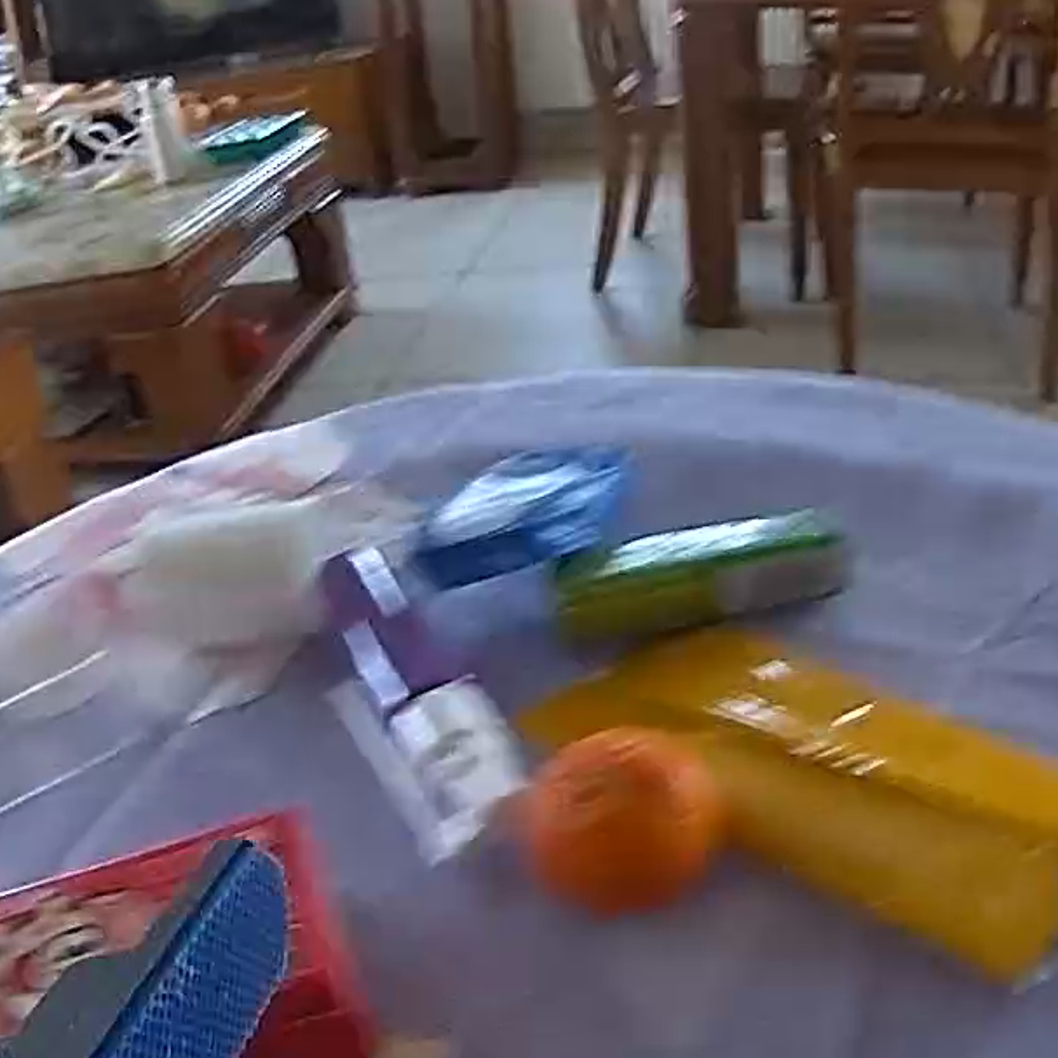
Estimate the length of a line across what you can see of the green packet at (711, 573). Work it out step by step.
Real size: about 8.2 cm
Edge pixels: (556, 611), (845, 542)
Size in pixels = sqrt((845 - 556)^2 + (611 - 542)^2) = 297 px
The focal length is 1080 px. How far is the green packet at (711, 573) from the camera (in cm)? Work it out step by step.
Distance = focal length * real size / size in pixels = 1080 * 8.2 / 297 = 29.8 cm
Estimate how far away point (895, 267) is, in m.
2.422
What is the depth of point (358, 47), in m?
2.970
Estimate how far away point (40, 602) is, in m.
0.320
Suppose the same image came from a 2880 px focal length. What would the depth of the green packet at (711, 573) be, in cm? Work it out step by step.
Distance = focal length * real size / size in pixels = 2880 * 8.2 / 297 = 79.5 cm
